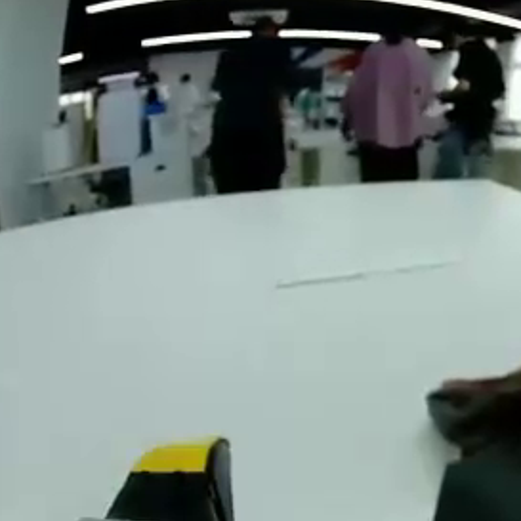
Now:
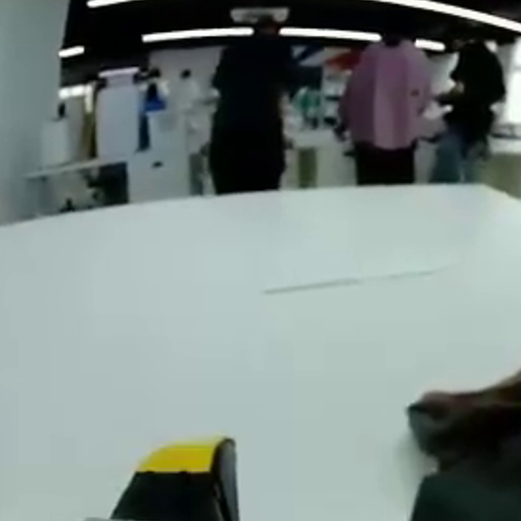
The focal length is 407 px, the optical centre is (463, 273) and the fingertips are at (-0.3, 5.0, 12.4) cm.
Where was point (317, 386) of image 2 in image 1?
[330, 379]
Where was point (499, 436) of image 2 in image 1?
out of view
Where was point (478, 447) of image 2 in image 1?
[504, 432]
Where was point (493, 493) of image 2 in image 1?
[519, 478]
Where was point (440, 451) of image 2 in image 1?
[463, 438]
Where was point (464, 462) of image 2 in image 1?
[491, 447]
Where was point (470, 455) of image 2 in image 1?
[497, 439]
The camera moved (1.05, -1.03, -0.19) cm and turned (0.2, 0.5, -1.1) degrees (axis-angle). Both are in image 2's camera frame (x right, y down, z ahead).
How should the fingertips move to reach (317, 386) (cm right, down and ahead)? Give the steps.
In image 1: (330, 379)
Lens distortion: too large to triangulate
Estimated depth ≈ 35.2 cm
Right of the camera ≈ -13.6 cm
Down from the camera ≈ 10.6 cm
From the fingertips = (right, down, depth) - fingertips = (-13.6, 10.6, 35.2) - (-0.3, 5.0, 12.4) = (-13.3, 5.6, 22.8) cm
Between the fingers? no
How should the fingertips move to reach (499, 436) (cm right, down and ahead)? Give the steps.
In image 1: out of view, so can't triangulate
Estimated depth ≈ 28.1 cm
Right of the camera ≈ 2.6 cm
Down from the camera ≈ 11.9 cm
From the fingertips = (right, down, depth) - fingertips = (2.6, 11.9, 28.1) - (-0.3, 5.0, 12.4) = (2.9, 6.9, 15.7) cm
Between the fingers? no
